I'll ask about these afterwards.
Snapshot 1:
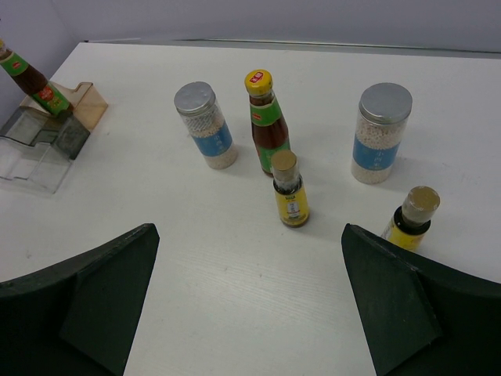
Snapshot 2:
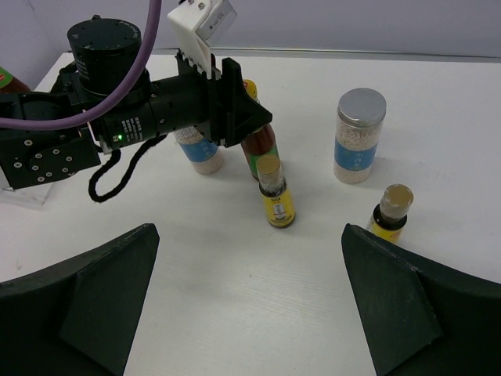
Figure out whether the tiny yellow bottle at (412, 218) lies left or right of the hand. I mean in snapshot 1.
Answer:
Right.
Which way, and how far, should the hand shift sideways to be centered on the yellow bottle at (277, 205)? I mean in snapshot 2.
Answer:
3.8 cm to the right.
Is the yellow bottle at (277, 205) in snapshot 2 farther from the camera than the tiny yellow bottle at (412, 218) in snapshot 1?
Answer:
Yep.
